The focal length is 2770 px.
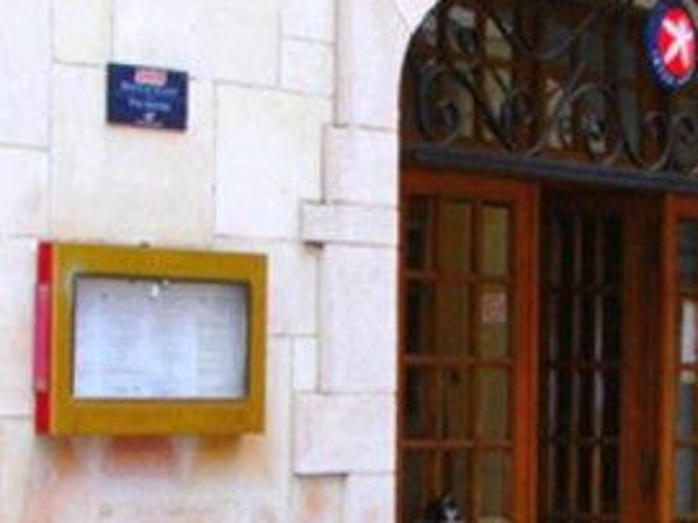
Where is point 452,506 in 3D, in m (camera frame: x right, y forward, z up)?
(0.42, 11.33, -1.00)

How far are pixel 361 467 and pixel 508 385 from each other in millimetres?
2035

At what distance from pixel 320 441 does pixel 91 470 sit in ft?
3.43

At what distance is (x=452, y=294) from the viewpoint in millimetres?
11631

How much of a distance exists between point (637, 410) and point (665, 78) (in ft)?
5.25

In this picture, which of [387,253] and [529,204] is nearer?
[387,253]

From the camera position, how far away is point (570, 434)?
1285 centimetres

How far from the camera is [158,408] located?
906 cm

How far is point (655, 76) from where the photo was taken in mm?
12048

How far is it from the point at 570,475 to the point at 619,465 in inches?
10.8

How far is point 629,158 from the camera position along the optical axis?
1218 cm

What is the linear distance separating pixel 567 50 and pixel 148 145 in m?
3.06

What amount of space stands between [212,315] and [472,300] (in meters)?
2.58

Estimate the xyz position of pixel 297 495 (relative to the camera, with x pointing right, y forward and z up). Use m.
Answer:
(-0.18, 9.69, -0.82)

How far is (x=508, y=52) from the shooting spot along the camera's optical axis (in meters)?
11.7

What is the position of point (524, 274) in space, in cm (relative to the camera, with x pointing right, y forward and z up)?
(75, 1185, -5)

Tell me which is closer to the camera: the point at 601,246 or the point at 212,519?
the point at 212,519

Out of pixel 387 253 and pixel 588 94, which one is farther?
pixel 588 94

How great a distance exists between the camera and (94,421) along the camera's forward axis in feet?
29.0

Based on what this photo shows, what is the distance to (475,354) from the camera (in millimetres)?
11670

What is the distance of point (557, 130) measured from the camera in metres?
11.8
